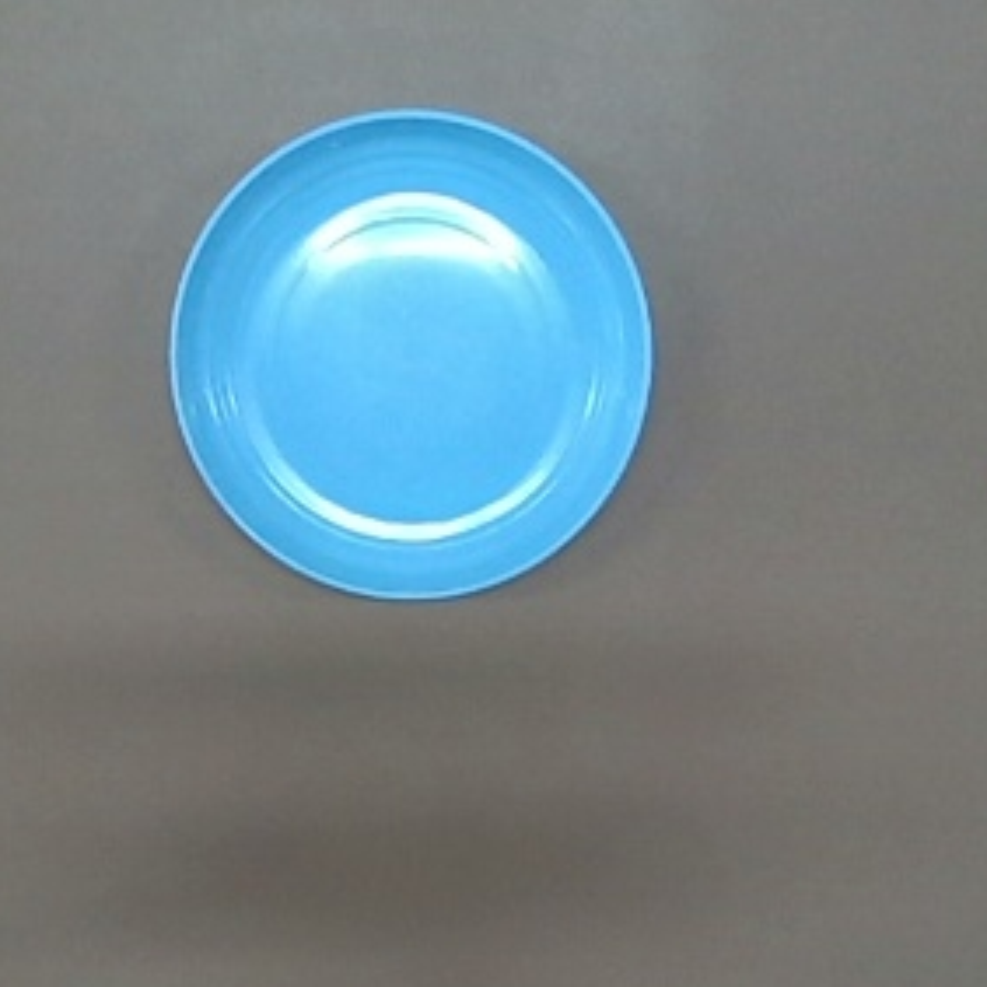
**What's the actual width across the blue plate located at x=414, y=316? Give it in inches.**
7.7

